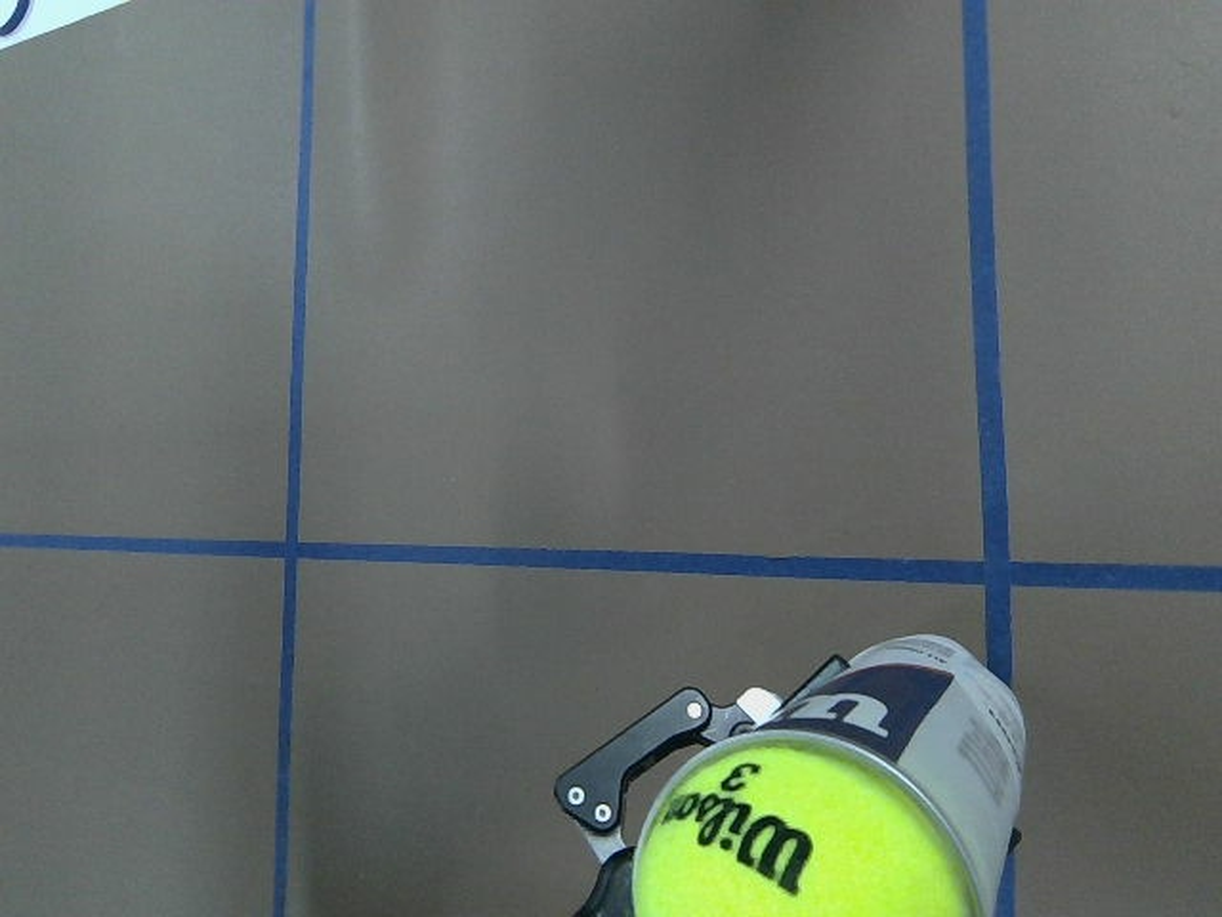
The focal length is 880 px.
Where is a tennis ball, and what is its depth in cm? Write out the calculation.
Position in the image: (774, 826)
Edges: (646, 825), (938, 825)
Span in pixels = 938 - 646 = 292 px
Physical span ≈ 5.6 cm
Distance from the camera = focal length * physical span / span in pixels = 880 * 5.6 / 292 = 16.9 cm
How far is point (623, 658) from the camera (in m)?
0.444
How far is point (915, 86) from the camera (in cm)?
40.0
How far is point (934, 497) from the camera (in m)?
0.386
